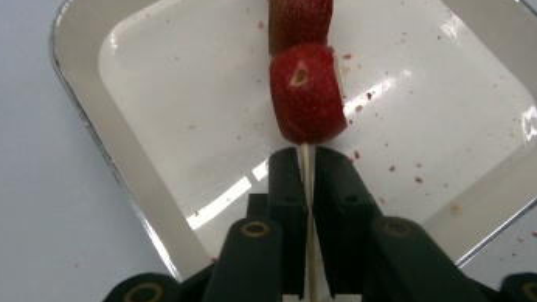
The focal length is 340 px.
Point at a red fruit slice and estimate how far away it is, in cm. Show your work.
Location: (304, 87)
Edges: (273, 100), (339, 88)
Apparent size = √((339 - 273)² + (100 - 88)²) = 67 px
Physical size ≈ 1.7 cm
Distance from the camera = focal length · physical size / apparent size = 340 · 1.7 / 67 = 8.6 cm
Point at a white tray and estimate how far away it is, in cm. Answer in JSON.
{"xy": [469, 87], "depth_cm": 12.9}
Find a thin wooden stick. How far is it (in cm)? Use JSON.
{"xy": [304, 147], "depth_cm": 9.3}
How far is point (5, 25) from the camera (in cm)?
13.7
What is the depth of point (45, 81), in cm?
13.0
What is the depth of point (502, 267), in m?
0.114
